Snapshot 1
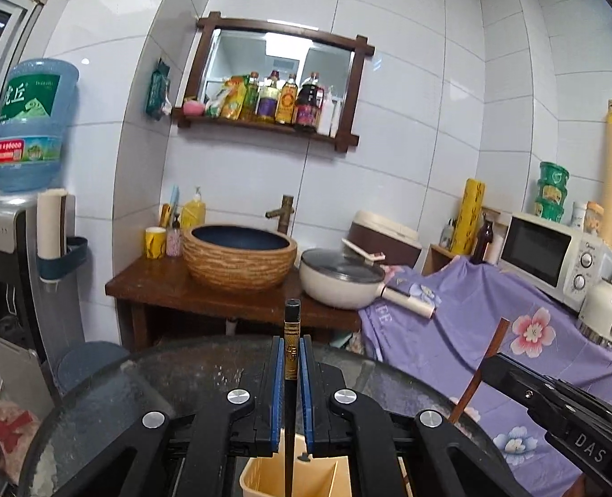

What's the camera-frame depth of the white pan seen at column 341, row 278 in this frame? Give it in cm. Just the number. 78.5
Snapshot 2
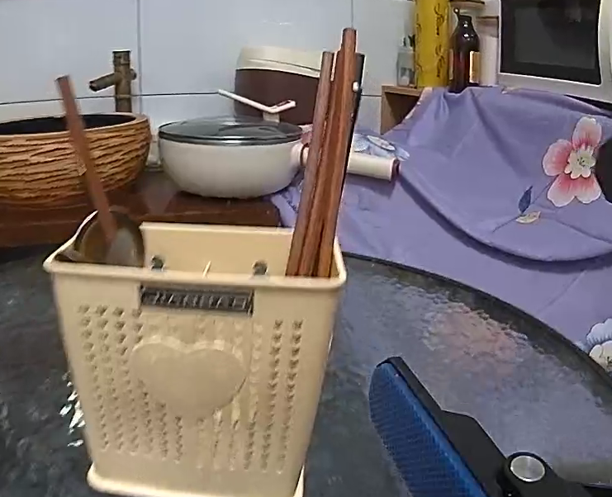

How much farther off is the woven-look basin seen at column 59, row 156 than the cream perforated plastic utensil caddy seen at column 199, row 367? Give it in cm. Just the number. 52.4
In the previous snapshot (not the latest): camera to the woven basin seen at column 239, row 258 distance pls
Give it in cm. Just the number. 73.7
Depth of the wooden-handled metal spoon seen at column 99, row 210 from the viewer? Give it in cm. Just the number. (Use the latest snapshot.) 24.8
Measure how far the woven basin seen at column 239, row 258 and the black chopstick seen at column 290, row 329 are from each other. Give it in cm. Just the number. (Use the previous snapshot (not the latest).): 64.5
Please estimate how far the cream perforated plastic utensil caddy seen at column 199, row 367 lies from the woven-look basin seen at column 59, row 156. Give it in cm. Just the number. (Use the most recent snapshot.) 66.8
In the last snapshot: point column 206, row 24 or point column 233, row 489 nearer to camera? point column 233, row 489
